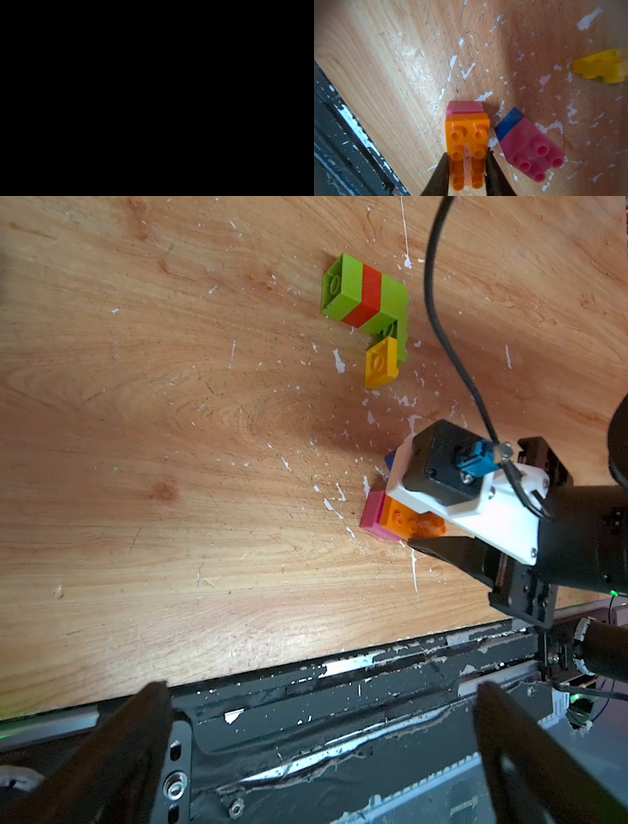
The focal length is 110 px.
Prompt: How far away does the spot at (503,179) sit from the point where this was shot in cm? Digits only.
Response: 6.6

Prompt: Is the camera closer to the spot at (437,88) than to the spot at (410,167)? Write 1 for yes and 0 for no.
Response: 1

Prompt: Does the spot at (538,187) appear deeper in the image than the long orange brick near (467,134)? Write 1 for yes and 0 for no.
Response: 1

